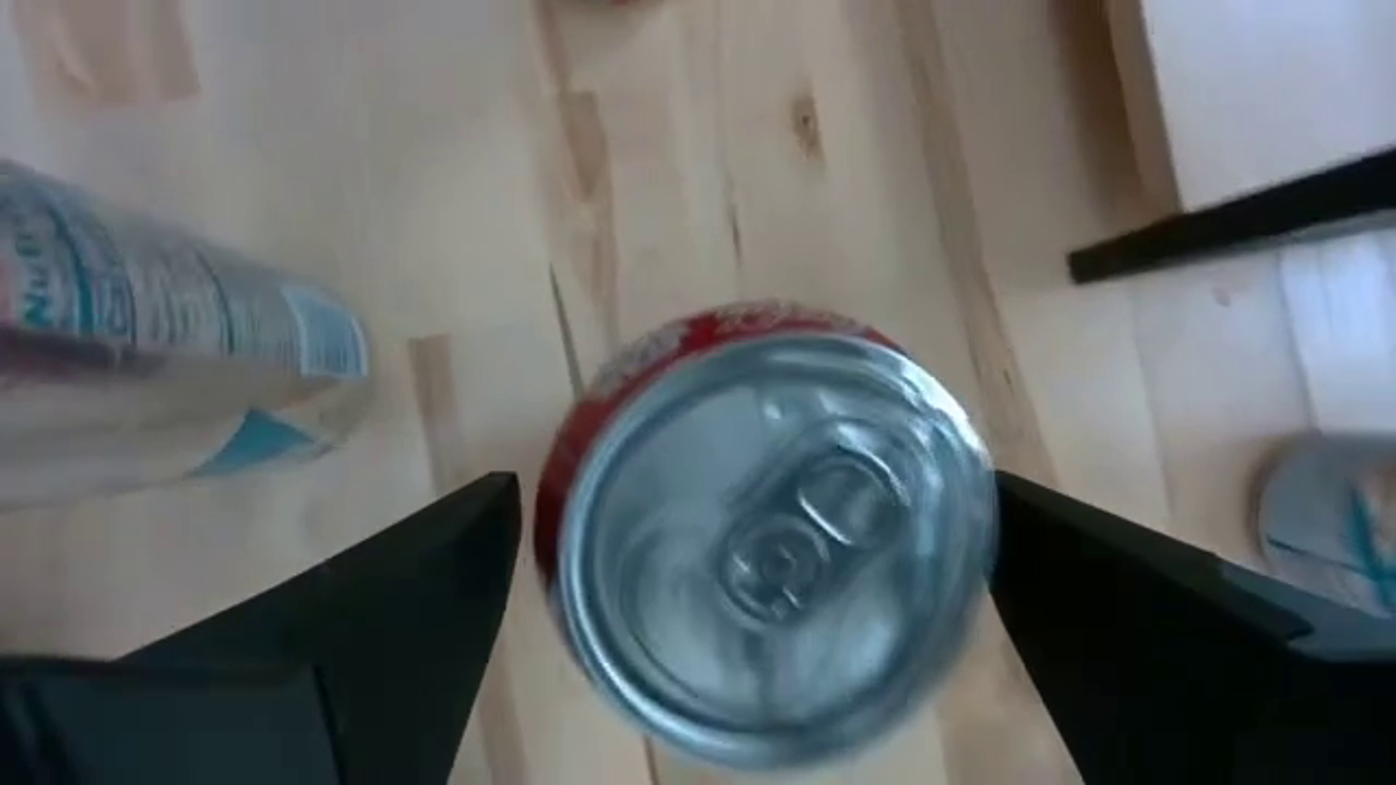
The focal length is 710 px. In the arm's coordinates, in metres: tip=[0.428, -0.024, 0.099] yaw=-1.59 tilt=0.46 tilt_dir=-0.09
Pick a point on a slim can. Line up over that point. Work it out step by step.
Slim can: at (768, 522)
Where the gripper would land: (763, 508)
Offset right in the picture: about -0.002 m
Offset up in the picture: about 0.000 m
Picture right, in the arm's axes = (cos(yaw), sin(yaw)) = (cos(-1.59), sin(-1.59)) = (-0.019, -1.000)
Picture up, in the arm's axes = (-sin(yaw), cos(yaw)) = (1.000, -0.019)
Move = offset right * picture right + offset up * picture up = -0.002 * (-0.019, -1.000) + 0.000 * (1.000, -0.019) = (0.000, 0.002) m
Target = tip + move = (0.428, -0.024) + (0.000, 0.002) = (0.428, -0.022) m
Distance to move = sqrt(0.000^2 + 0.002^2) = 0.002 m
Lined up already (within 0.02 m)? 0.002 < 0.02, so yes
